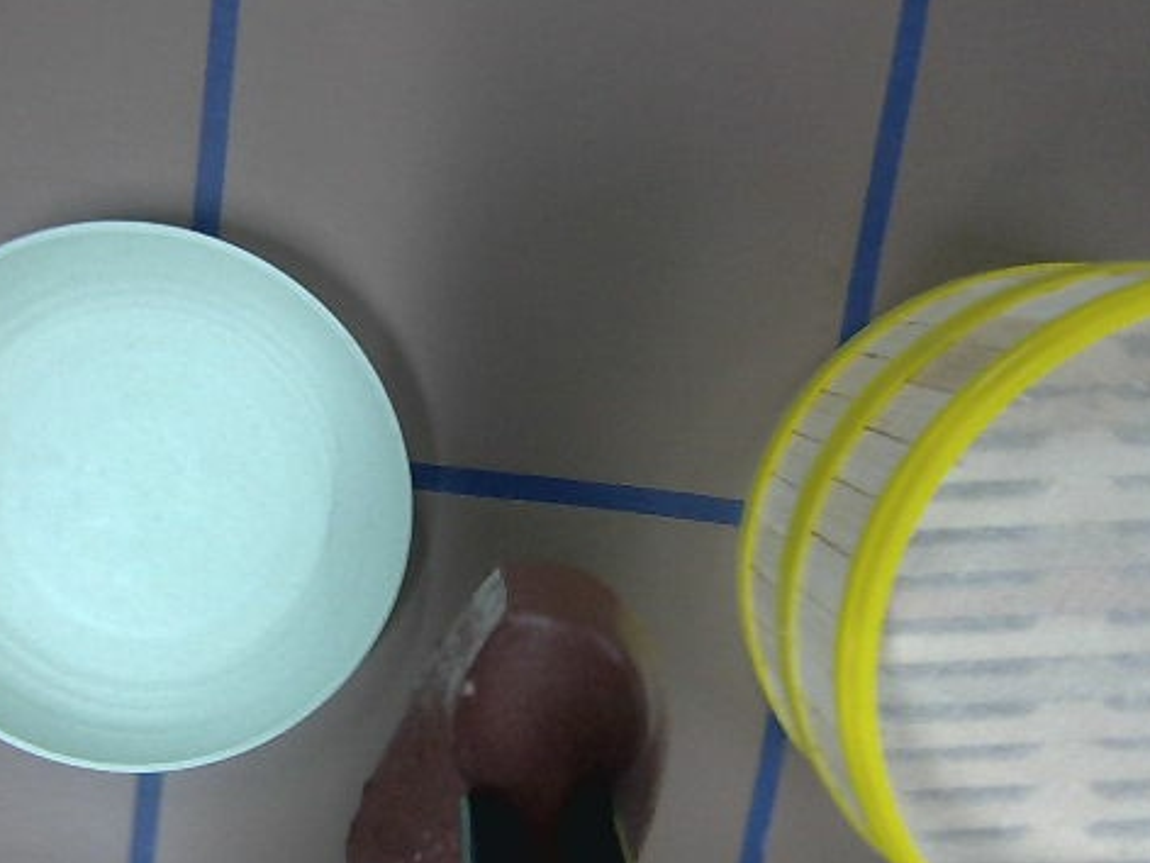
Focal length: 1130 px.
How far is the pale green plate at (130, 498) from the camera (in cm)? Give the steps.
True size ≈ 20.0 cm
Edges: (129, 223), (129, 769)
Apparent size = 769 − 223 = 546 px
Depth = focal length × true size ÷ apparent size = 1130 × 20.0 ÷ 546 = 41.4 cm
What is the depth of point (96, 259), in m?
0.399
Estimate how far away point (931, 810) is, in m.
0.355
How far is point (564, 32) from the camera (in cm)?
40.3
